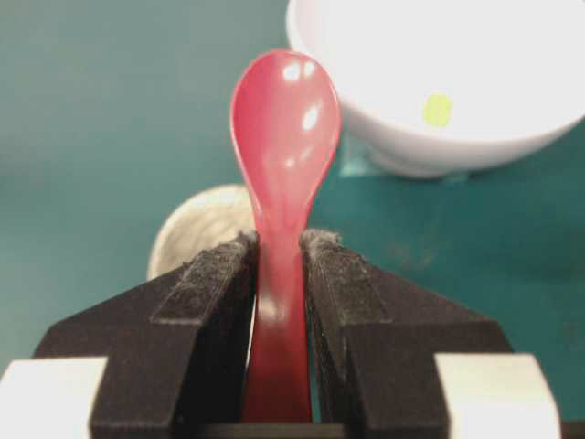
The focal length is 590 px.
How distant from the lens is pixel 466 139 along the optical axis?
0.779ft

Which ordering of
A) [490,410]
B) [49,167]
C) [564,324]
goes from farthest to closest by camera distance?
[49,167] → [564,324] → [490,410]

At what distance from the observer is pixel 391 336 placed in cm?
8.5

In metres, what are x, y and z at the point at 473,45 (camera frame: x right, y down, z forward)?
(0.108, -0.107, 0.345)

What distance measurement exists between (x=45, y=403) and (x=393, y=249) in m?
0.239

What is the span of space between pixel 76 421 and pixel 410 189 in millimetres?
271

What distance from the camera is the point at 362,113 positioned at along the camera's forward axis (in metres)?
0.247

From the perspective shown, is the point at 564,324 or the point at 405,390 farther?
the point at 564,324

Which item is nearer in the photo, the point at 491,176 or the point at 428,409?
the point at 428,409

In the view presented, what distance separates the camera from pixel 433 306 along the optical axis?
0.313 ft

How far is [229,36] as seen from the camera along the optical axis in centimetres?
39.6

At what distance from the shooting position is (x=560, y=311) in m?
0.276

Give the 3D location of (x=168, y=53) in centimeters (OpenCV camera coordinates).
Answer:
(-7.8, -11.3, 38.3)

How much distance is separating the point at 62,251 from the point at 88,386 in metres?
0.230

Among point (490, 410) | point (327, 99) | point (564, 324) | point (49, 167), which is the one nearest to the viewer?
point (490, 410)

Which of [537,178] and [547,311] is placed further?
[537,178]

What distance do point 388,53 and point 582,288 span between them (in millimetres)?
170

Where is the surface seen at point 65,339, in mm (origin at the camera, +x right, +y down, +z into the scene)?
(-31, 16, 83)

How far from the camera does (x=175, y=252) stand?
0.849 feet

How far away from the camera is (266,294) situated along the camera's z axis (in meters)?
0.158

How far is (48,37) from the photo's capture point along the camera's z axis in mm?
390

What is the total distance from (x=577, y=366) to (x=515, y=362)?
0.691 ft

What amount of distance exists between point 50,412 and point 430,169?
9.49 inches
